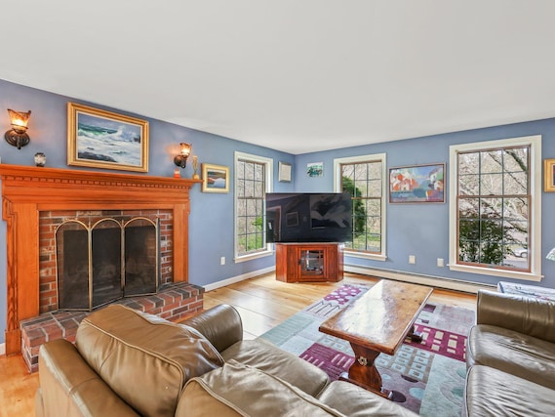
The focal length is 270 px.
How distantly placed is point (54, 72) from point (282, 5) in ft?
6.51

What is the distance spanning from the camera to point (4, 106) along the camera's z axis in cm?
231

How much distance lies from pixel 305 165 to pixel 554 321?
4.23 m

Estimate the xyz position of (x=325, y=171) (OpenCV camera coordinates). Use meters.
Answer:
(0.93, -0.72, 5.14)

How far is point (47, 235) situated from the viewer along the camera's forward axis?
2486 millimetres

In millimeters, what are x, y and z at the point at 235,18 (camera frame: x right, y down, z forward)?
(-246, -1119, 1564)

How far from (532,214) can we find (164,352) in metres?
4.45

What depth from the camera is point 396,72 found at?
217 cm

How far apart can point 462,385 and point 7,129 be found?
4150 mm

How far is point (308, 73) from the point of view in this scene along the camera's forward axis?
2203 mm

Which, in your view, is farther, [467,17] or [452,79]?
[452,79]

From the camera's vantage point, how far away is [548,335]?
65.4 inches

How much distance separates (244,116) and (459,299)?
3.67 meters

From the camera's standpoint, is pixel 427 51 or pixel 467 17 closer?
pixel 467 17

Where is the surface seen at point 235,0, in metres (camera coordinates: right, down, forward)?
(-0.22, -1.12, 1.43)

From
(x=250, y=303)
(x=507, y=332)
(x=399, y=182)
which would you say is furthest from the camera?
(x=399, y=182)

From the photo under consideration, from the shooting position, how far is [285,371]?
1.28 meters

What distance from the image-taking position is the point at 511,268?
11.6ft

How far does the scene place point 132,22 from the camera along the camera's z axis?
1605 millimetres

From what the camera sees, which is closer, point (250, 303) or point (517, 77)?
point (517, 77)

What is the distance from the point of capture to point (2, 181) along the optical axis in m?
2.24

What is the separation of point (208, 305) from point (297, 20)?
10.2 feet

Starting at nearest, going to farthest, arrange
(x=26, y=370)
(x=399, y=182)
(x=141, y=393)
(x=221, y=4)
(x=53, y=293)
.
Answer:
1. (x=141, y=393)
2. (x=221, y=4)
3. (x=26, y=370)
4. (x=53, y=293)
5. (x=399, y=182)
